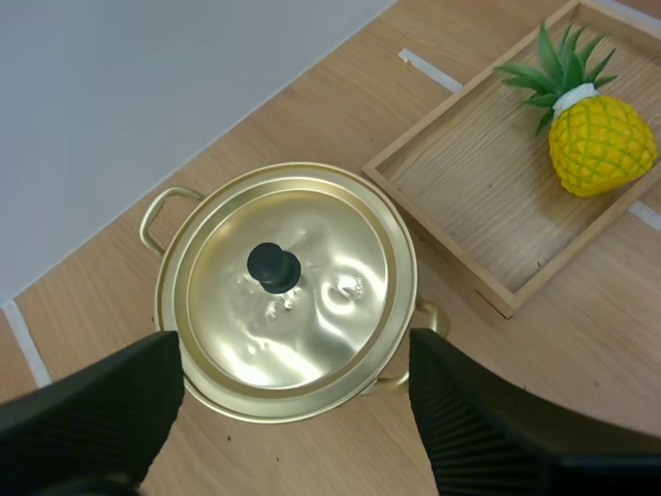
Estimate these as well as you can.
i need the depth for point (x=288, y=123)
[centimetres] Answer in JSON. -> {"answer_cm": 39.6}
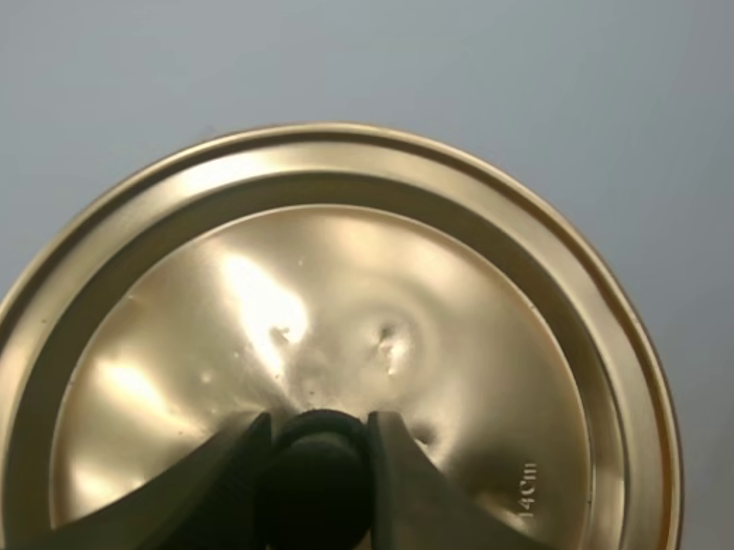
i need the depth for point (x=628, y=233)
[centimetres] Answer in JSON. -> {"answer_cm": 33.8}
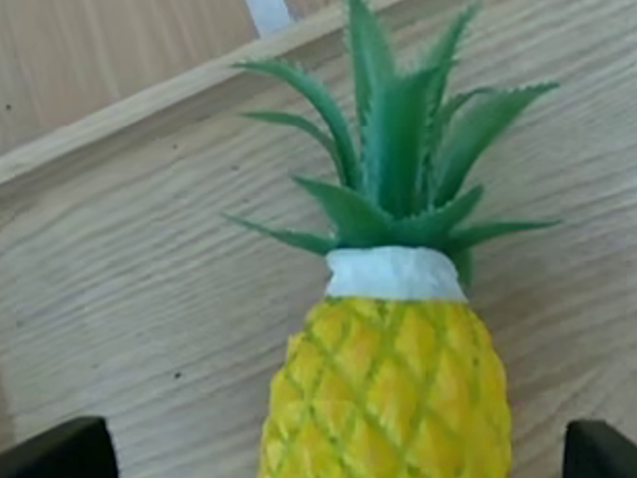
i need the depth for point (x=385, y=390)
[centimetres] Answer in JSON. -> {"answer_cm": 16.3}
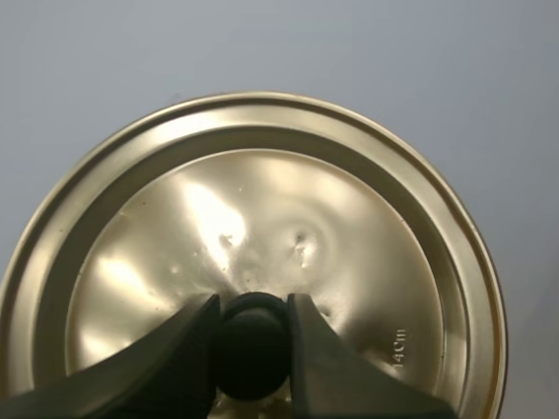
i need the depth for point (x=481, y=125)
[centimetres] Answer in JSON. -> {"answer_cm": 32.5}
